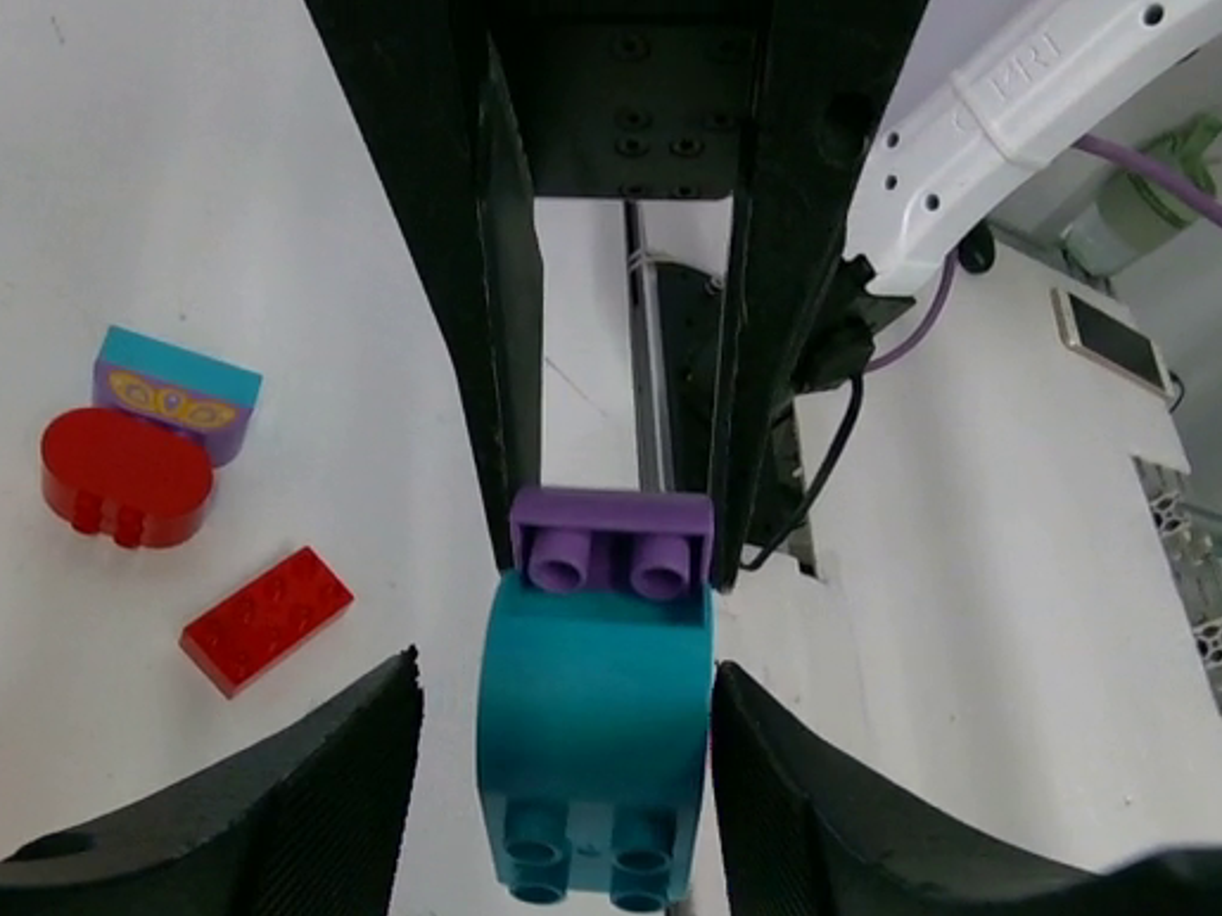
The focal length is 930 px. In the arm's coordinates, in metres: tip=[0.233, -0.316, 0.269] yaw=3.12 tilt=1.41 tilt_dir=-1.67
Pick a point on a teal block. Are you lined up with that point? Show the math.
Teal block: pixel (599, 727)
Spot straight below the gripper: (559, 676)
Offset right in the picture ≈ -0.002 m
Offset up in the picture ≈ -0.014 m
Picture right, in the arm's axes = (cos(yaw), sin(yaw)) = (cos(3.12), sin(3.12)) = (-1.000, 0.022)
Picture up, in the arm's axes = (-sin(yaw), cos(yaw)) = (-0.022, -1.000)
Move = offset right × picture right + offset up × picture up = -0.002 × (-1.000, 0.022) + (-0.014) × (-0.022, -1.000) = (0.002, 0.014) m
Target = tip + move = (0.233, -0.316) + (0.002, 0.014) = (0.235, -0.302) m
Length of the move = √(0.002² + 0.014²) = 0.014 m
Lined up (within 0.02 m)? 0.014 < 0.02, so yes
